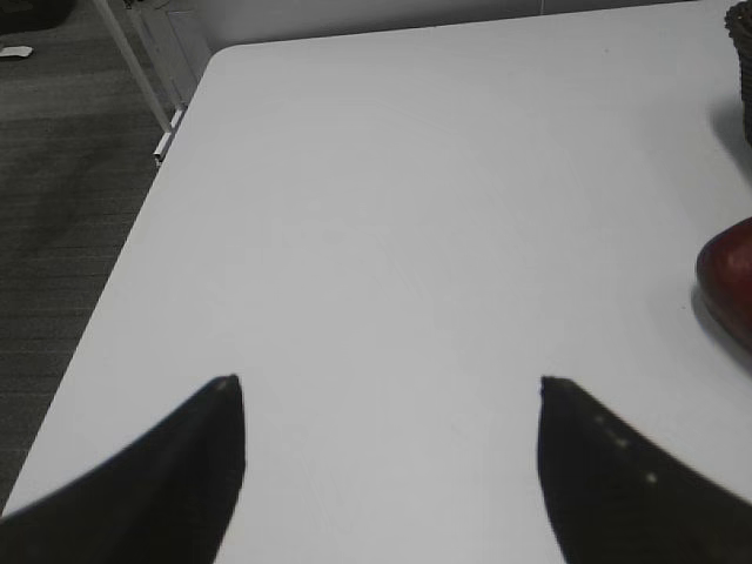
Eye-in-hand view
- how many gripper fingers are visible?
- Two gripper fingers are visible.
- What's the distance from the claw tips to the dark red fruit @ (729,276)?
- 0.281 m
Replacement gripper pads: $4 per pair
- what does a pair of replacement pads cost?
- $4 per pair
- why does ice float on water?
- Ice is less dense than liquid water, so it floats.
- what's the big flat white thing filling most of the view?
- It's a tabletop.
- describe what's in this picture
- A mostly empty white tabletop seen from a gripper camera, with a rounded dark red item and part of a dark textured object cut off at the right edge, and grey flooring at the left.
